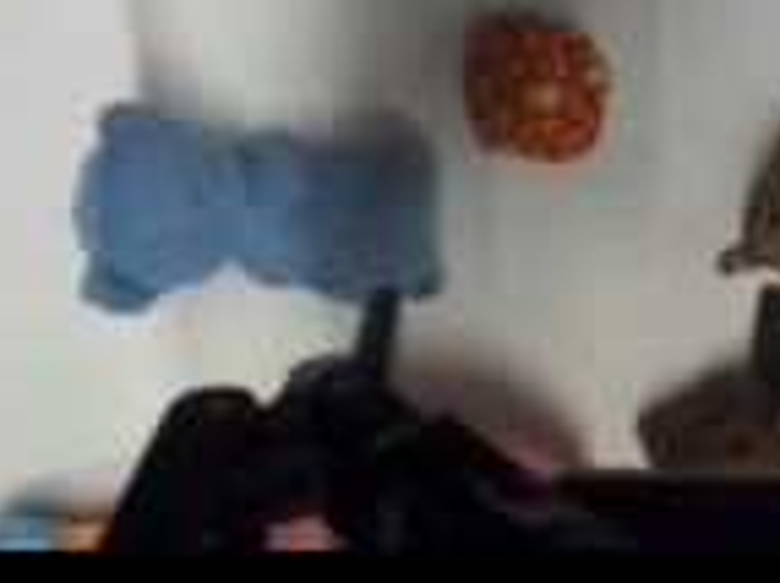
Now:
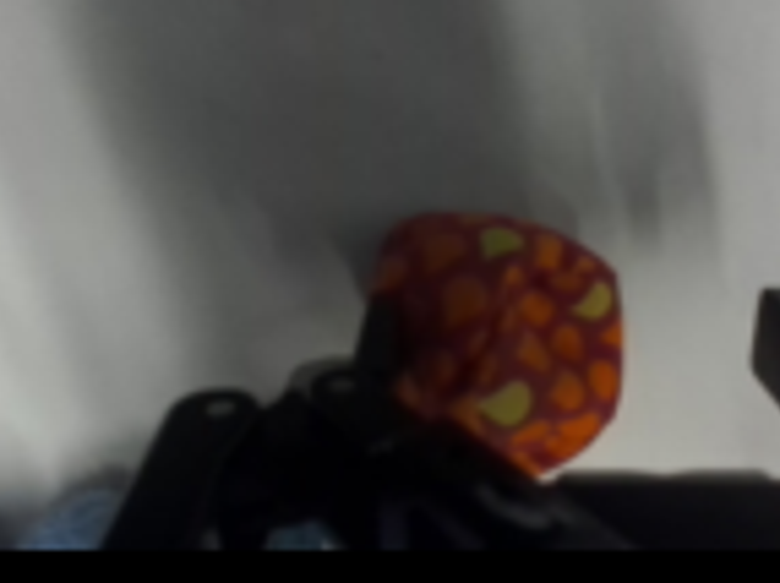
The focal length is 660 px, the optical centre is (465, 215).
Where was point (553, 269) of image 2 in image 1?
[564, 44]
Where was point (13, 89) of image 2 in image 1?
out of view
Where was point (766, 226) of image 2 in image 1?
[714, 83]
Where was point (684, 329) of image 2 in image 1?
[646, 139]
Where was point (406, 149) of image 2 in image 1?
out of view
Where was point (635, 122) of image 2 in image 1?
out of view
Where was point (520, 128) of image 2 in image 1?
out of view
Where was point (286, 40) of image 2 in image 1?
out of view
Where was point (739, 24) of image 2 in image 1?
out of view
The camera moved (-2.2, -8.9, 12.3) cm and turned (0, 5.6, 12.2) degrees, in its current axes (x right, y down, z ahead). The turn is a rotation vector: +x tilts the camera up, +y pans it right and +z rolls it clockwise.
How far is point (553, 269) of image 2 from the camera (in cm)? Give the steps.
In image 1: (564, 44)
Lens distortion: small
Corrected for the turn = (564, 44) rotated by (0, -5.6, -12.2) degrees = (461, 35)
Disparity in y = 35 - 269 = -234 px
Pixels from centre = 35 - 215 = -180 px
Depth = (focal length * move down - pixels from centre * move ahead) / disparity = (660 * (-8.9) - (-180) * 12.3) / (-234) = (-5874 - (-2214)) / (-234) = -3660 / (-234) = 15.6 cm
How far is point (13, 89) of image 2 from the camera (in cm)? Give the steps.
In image 1: out of view, so can't triangulate
Depth by eye: about 16.5 cm
